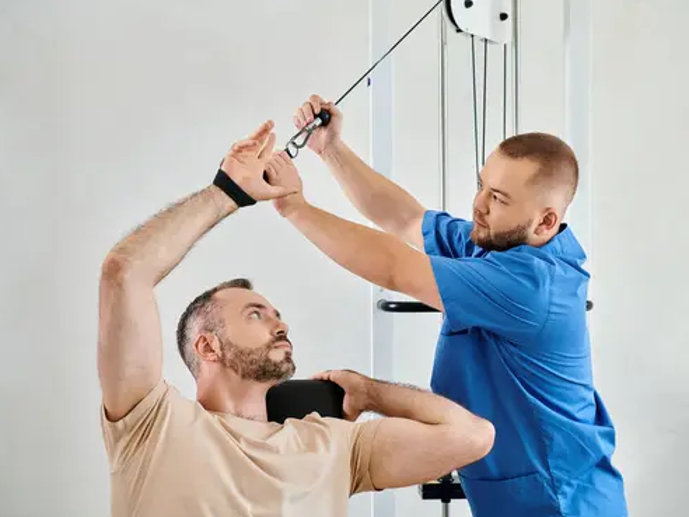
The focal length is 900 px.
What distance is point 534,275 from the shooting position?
1.71 meters

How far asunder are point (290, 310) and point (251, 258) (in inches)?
8.2

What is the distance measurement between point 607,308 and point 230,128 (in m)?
1.36

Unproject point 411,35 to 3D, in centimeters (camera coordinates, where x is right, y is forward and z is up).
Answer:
(22, 292, 73)

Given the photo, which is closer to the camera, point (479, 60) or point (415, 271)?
point (415, 271)

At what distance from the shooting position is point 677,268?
2941 millimetres

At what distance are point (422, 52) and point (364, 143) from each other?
353 millimetres

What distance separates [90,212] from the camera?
9.55 ft

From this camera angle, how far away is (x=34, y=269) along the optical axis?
2.91 meters

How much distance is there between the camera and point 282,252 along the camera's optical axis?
2885mm

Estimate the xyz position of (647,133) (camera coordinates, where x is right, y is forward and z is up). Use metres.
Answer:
(1.00, 2.93, 0.41)

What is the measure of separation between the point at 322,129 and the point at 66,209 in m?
1.23

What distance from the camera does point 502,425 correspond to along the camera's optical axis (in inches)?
70.2

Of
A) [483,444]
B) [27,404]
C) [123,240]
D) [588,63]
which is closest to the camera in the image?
[123,240]

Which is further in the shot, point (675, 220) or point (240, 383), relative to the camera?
point (675, 220)

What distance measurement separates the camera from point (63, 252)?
9.55 ft

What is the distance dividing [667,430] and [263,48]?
5.98ft

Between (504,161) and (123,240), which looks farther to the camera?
(504,161)

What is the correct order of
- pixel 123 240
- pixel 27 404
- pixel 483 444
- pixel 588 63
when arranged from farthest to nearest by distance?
pixel 27 404 > pixel 588 63 > pixel 483 444 > pixel 123 240

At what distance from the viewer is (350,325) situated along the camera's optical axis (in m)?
2.89

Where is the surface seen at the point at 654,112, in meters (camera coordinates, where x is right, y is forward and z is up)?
(1.02, 2.94, 0.48)

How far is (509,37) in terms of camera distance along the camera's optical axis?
2031mm

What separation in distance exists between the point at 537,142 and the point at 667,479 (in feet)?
5.42
